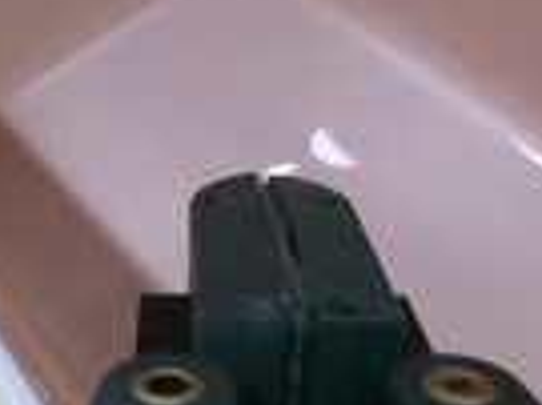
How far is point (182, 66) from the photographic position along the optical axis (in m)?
0.284

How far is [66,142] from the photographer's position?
27.0 centimetres

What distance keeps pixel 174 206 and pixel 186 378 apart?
7.31 inches

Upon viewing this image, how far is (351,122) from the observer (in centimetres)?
26.4

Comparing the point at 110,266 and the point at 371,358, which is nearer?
the point at 371,358

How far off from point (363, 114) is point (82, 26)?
0.099m

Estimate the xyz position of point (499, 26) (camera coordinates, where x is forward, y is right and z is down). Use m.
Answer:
(0.241, 0.061, -0.048)

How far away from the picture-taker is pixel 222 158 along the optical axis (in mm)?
262

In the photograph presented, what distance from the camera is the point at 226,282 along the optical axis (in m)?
0.084

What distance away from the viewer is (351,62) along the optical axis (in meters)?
0.278

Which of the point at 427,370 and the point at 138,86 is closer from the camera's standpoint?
the point at 427,370

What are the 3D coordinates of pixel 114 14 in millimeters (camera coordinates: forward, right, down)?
(293, -54, -65)

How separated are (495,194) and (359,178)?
1.47 inches

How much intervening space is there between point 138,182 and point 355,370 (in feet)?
0.618

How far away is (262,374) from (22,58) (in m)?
0.222

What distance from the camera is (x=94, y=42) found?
0.293 metres

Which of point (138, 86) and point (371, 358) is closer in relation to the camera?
point (371, 358)

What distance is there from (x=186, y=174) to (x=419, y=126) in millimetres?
70

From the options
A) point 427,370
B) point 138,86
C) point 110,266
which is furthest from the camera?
point 138,86

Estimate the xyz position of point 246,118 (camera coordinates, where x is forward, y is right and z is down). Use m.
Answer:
(0.269, -0.008, -0.026)

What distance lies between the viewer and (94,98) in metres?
0.280

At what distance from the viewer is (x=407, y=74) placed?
10.72 inches

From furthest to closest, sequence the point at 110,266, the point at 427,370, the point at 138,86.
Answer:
the point at 138,86 > the point at 110,266 > the point at 427,370
